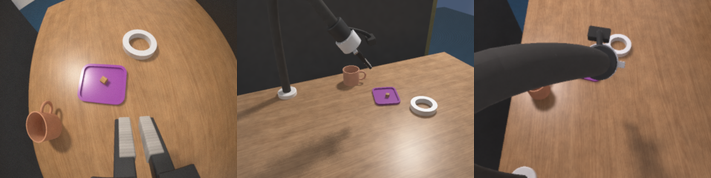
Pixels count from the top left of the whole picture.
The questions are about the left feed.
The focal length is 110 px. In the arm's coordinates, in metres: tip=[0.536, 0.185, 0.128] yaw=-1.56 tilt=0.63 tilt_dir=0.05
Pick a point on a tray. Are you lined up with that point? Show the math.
Tray: pixel (99, 89)
Where the gripper would land if lowered vertically: (125, 117)
Error right in the picture ≈ -0.073 m
Error up in the picture ≈ 0.081 m
Picture right, in the arm's axes = (cos(yaw), sin(yaw)) = (cos(-1.56), sin(-1.56)) = (0.011, -1.000)
Picture up, in the arm's axes = (-sin(yaw), cos(yaw)) = (1.000, 0.011)
Move = error right × picture right + error up × picture up = -0.073 × (0.011, -1.000) + 0.081 × (1.000, 0.011) = (0.080, 0.074) m
Target = tip + move = (0.536, 0.185) + (0.080, 0.074) = (0.616, 0.259) m
Length of the move = √(0.080² + 0.074²) = 0.109 m
Lined up (within 0.02 m)? 0.109 ≥ 0.02, so no
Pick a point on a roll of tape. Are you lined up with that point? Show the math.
Roll of tape: pixel (136, 52)
Where the gripper would land if lowered vertically: (125, 117)
Error right in the picture ≈ 0.039 m
Error up in the picture ≈ 0.190 m
Picture right, in the arm's axes = (cos(yaw), sin(yaw)) = (cos(-1.56), sin(-1.56)) = (0.011, -1.000)
Picture up, in the arm's axes = (-sin(yaw), cos(yaw)) = (1.000, 0.011)
Move = error right × picture right + error up × picture up = 0.039 × (0.011, -1.000) + 0.190 × (1.000, 0.011) = (0.190, -0.037) m
Target = tip + move = (0.536, 0.185) + (0.190, -0.037) = (0.726, 0.148) m
Length of the move = √(0.190² + (-0.037)²) = 0.194 m
Lined up (within 0.02 m)? 0.194 ≥ 0.02, so no
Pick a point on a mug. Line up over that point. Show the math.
Mug: pixel (39, 125)
Where the gripper would land if lowered vertically: (125, 117)
Error right in the picture ≈ -0.278 m
Error up in the picture ≈ -0.036 m
Picture right, in the arm's axes = (cos(yaw), sin(yaw)) = (cos(-1.56), sin(-1.56)) = (0.011, -1.000)
Picture up, in the arm's axes = (-sin(yaw), cos(yaw)) = (1.000, 0.011)
Move = error right × picture right + error up × picture up = -0.278 × (0.011, -1.000) + (-0.036) × (1.000, 0.011) = (-0.039, 0.278) m
Target = tip + move = (0.536, 0.185) + (-0.039, 0.278) = (0.497, 0.463) m
Length of the move = √((-0.039)² + 0.278²) = 0.281 m
Lined up already (within 0.02 m)? 0.281 ≥ 0.02, so no
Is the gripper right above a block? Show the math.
Block: pixel (103, 80)
Where the gripper would land if lowered vertically: (125, 117)
Error right in the picture ≈ -0.058 m
Error up in the picture ≈ 0.105 m
Picture right, in the arm's axes = (cos(yaw), sin(yaw)) = (cos(-1.56), sin(-1.56)) = (0.011, -1.000)
Picture up, in the arm's axes = (-sin(yaw), cos(yaw)) = (1.000, 0.011)
Move = error right × picture right + error up × picture up = -0.058 × (0.011, -1.000) + 0.105 × (1.000, 0.011) = (0.104, 0.059) m
Target = tip + move = (0.536, 0.185) + (0.104, 0.059) = (0.640, 0.244) m
Length of the move = √(0.104² + 0.059²) = 0.120 m
Lined up (within 0.02 m)? 0.120 ≥ 0.02, so no
